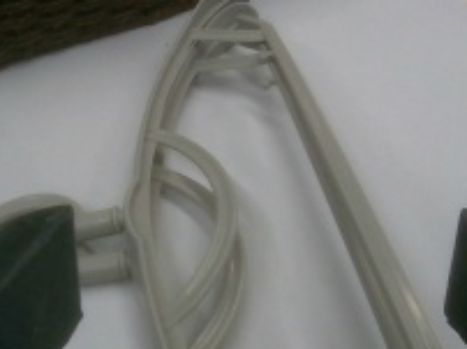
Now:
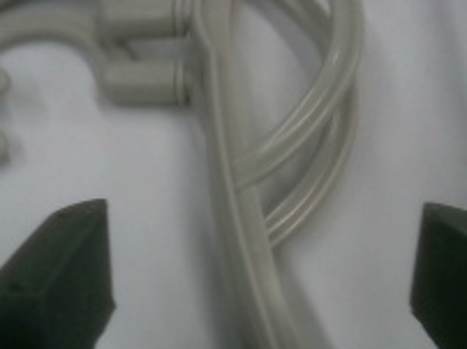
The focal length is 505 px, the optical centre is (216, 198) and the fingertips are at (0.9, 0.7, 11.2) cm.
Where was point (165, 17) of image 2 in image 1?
[106, 222]
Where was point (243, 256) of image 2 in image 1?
out of view
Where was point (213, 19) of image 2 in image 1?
[139, 217]
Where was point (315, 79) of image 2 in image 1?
[213, 237]
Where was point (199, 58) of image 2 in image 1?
[132, 245]
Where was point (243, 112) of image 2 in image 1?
[168, 274]
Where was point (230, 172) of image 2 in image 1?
[159, 319]
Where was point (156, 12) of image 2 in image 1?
[100, 220]
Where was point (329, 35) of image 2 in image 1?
[215, 206]
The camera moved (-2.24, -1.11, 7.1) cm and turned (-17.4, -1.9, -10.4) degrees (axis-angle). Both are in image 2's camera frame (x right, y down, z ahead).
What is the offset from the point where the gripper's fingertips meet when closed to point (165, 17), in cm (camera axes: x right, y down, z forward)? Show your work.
Same point in image 1: (106, 222)
Lens distortion: small
With the camera's turn undone = (106, 222) rotated by (17.4, 1.9, 10.4) degrees = (131, 47)
Shift in x = 131 − 165 = -34 px
Pixels from centre = 131 − 216 = -85 px
Depth = (focal length × move right − pixels from centre × move ahead) ÷ shift = (505 × (-2.24) − (-85) × 7.1) ÷ (-34) = (-1131.2 − (-603.5)) ÷ (-34) = -527.7 ÷ (-34) = 15.5 cm
Right of the camera = (x − centre x) × depth ÷ focal length = (165 − 216) × 15.5 ÷ 505 = -1.6 cm
Down from the camera = (y − centre y) × depth ÷ focal length = (17 − 198) × 15.5 ÷ 505 = -5.6 cm
From the fingertips = (right, down, depth) − fingertips = (-1.6, -5.6, 15.5) − (0.9, 0.7, 11.2) = (-2.5, -6.3, 4.3) cm
If I closed now, would that point be between the fingertips? no
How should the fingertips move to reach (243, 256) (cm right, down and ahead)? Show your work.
Same point in image 1: out of view, so can't triangulate
Depth by eye ≈ 13.3 cm
Right of the camera = (x − centre x) × depth ÷ focal length = (243 − 216) × 13.3 ÷ 505 = 0.7 cm
Down from the camera = (y − centre y) × depth ÷ focal length = (256 − 198) × 13.3 ÷ 505 = 1.5 cm
From the fingertips = (right, down, depth) − fingertips = (0.7, 1.5, 13.3) − (0.9, 0.7, 11.2) = (-0.2, 0.8, 2.1) cm
If I closed now, would that point be between the fingertips? no
